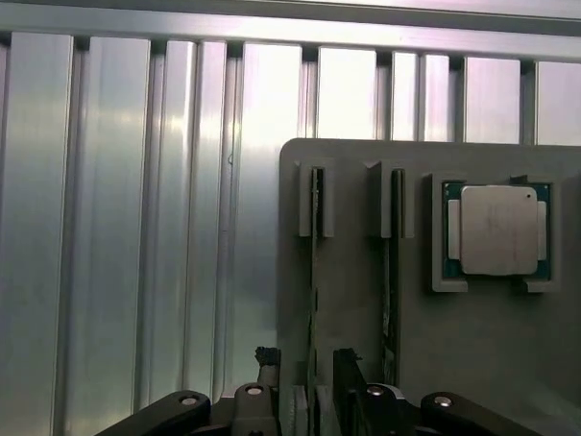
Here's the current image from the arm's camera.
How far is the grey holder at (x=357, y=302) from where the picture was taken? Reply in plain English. The camera depth at the grey holder at (x=357, y=302) is 18.8 cm.
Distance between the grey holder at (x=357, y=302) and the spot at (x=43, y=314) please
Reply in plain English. In the real scene, the grey holder at (x=357, y=302) and the spot at (x=43, y=314) are separated by 15.9 cm, point to point.
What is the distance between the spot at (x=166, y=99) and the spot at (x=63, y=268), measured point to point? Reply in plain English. Between the spot at (x=166, y=99) and the spot at (x=63, y=268), the distance is 10.2 cm.
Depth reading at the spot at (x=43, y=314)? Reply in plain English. The image puts the spot at (x=43, y=314) at a depth of 18.9 cm.
